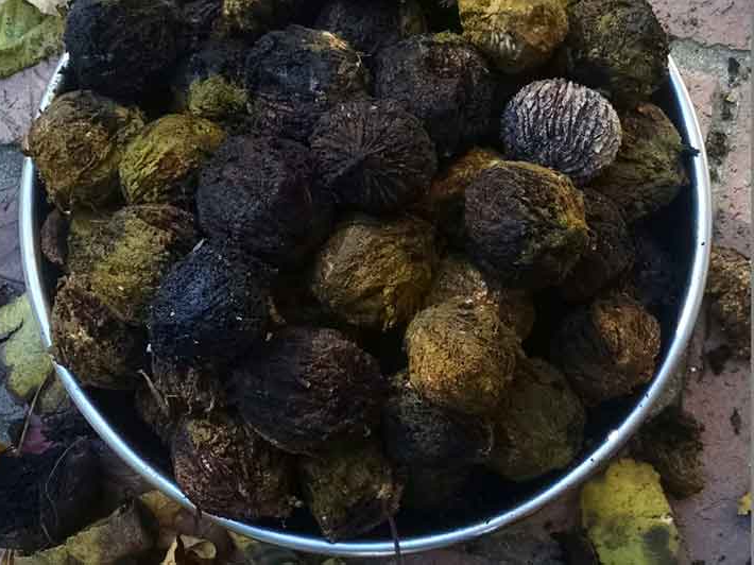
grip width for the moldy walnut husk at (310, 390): 51 mm
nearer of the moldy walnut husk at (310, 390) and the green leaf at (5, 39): the moldy walnut husk
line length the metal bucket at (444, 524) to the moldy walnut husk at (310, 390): 88 mm
